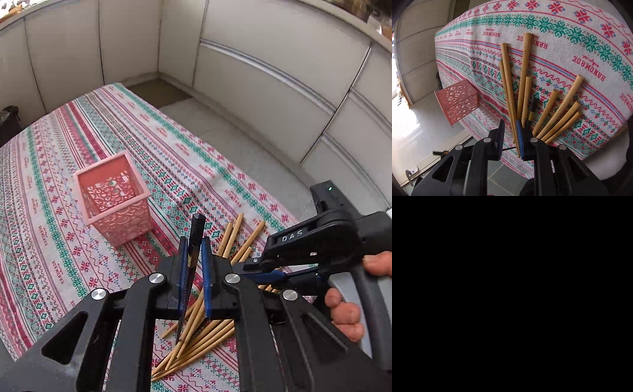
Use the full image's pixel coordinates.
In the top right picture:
- pixel (495, 127) z-depth (millimeters): 255
- estimated depth of pixel (581, 57) (millimeters): 67
- farthest of pixel (586, 85) and pixel (446, 135): pixel (446, 135)
